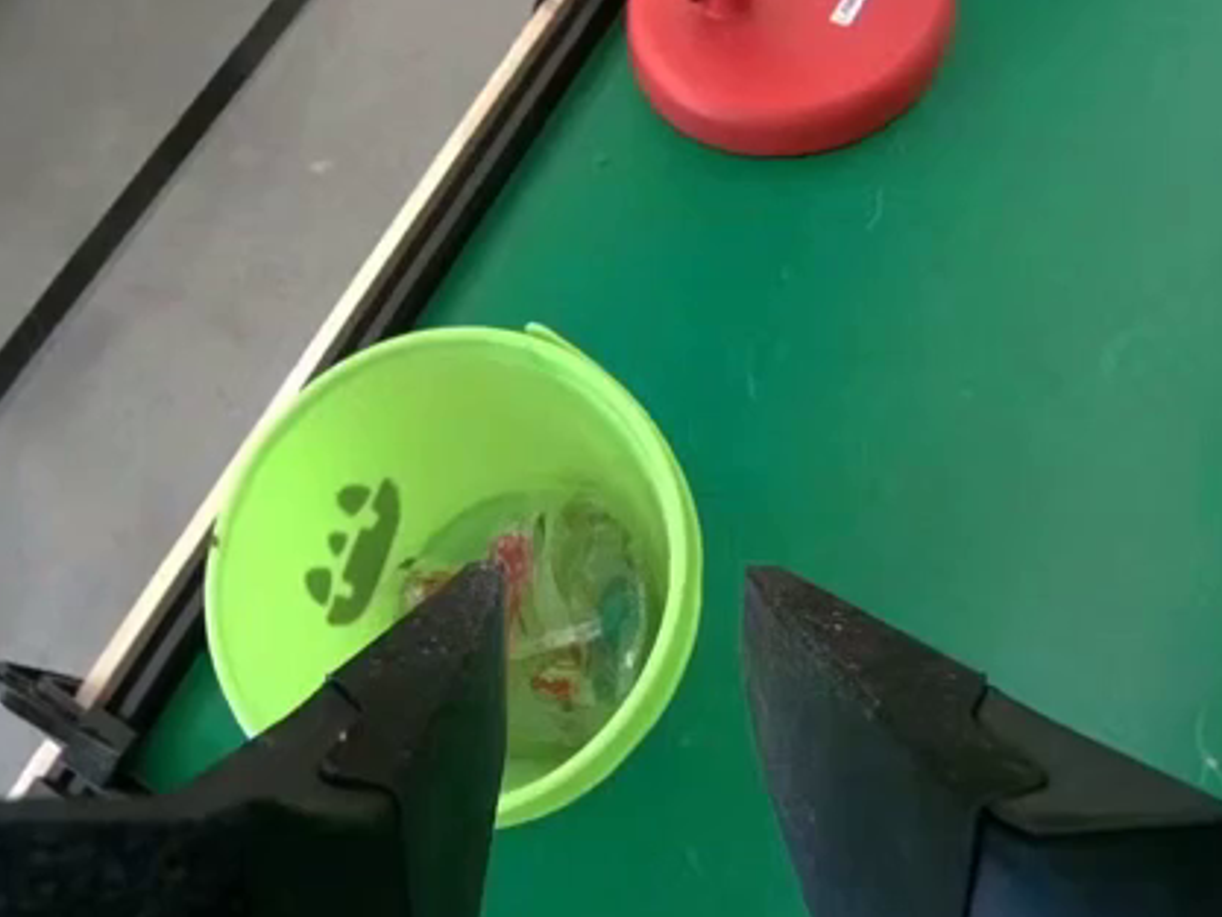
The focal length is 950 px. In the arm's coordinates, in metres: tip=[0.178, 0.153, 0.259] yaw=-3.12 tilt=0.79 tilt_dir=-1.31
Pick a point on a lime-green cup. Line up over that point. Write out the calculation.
Lime-green cup: pixel (470, 414)
Where the gripper would land: (743, 772)
Error right in the image ≈ -0.084 m
Error up in the image ≈ 0.121 m
Image right, in the arm's axes = (cos(yaw), sin(yaw)) = (cos(-3.12), sin(-3.12)) = (-1.000, -0.022)
Image up, in the arm's axes = (-sin(yaw), cos(yaw)) = (0.022, -1.000)
Move = error right · image right + error up · image up = -0.084 · (-1.000, -0.022) + 0.121 · (0.022, -1.000) = (0.087, -0.119) m
New position = tip + move = (0.178, 0.153) + (0.087, -0.119) = (0.265, 0.034) m
Distance to move = √(0.087² + (-0.119)²) = 0.147 m
Already lined up (within 0.02 m)? 0.147 ≥ 0.02, so no
